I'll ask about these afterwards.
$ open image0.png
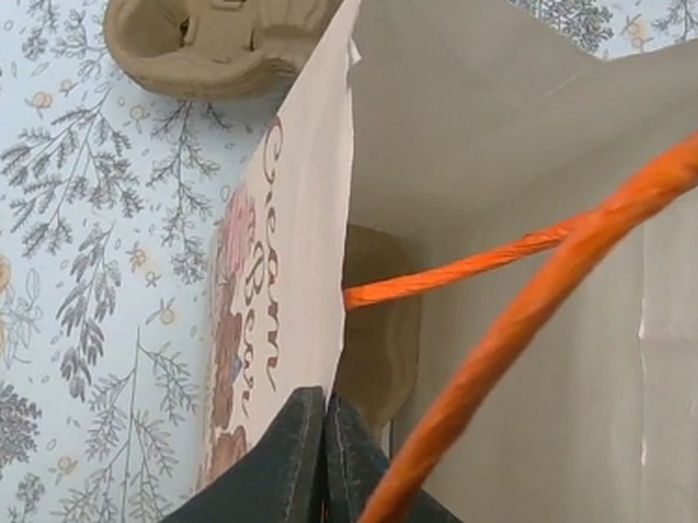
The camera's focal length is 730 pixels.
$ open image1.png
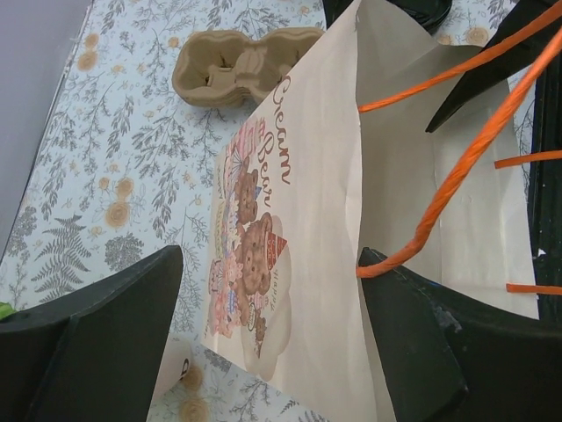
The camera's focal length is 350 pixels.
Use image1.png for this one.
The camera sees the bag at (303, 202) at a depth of 184mm.
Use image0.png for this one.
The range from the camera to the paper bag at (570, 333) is 251mm.
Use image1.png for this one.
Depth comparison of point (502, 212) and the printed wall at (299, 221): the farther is point (502, 212).
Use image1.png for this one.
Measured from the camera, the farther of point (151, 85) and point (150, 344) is point (151, 85).
